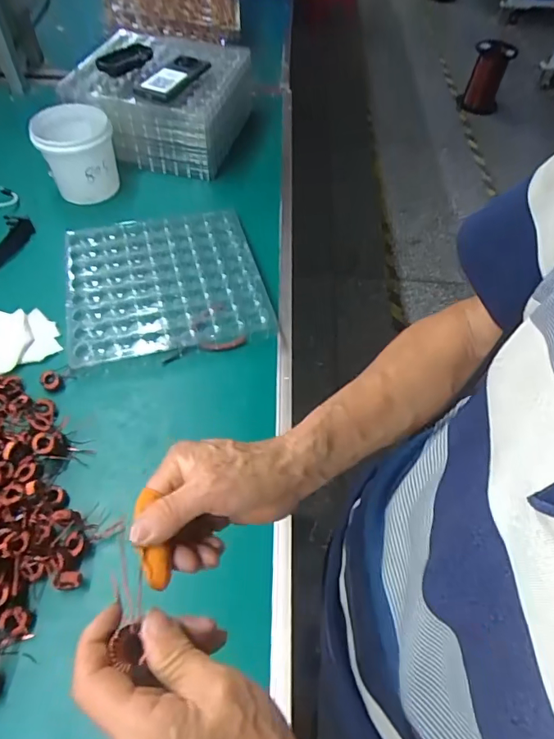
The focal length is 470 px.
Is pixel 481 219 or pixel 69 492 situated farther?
pixel 69 492

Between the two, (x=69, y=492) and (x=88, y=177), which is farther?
(x=88, y=177)

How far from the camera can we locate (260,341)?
68.2cm

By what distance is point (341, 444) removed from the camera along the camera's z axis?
349mm

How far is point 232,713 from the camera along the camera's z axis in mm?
226

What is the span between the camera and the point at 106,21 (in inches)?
40.61

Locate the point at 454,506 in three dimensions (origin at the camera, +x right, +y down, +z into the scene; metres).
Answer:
(0.100, 0.077, 0.266)

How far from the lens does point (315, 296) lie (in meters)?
1.694

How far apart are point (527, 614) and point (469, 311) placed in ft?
0.852

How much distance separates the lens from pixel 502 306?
0.330 metres

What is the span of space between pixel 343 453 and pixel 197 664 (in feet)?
0.551

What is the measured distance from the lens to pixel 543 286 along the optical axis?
24.6cm

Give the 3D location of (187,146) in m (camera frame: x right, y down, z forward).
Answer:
(-0.160, -0.399, 0.844)

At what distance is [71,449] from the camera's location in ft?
1.888

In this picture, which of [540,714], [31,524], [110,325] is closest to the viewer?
[540,714]

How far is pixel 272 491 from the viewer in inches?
12.43

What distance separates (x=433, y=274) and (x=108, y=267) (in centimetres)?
133.8

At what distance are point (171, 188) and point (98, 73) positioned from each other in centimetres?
22.0

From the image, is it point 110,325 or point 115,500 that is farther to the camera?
point 110,325

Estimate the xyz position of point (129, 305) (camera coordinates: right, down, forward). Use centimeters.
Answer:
(-21.8, -9.5, 69.5)

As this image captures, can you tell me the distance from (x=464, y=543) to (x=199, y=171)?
0.826m

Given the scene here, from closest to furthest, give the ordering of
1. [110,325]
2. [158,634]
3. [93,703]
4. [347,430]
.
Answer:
[93,703]
[158,634]
[347,430]
[110,325]

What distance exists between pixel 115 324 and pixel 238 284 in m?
0.192
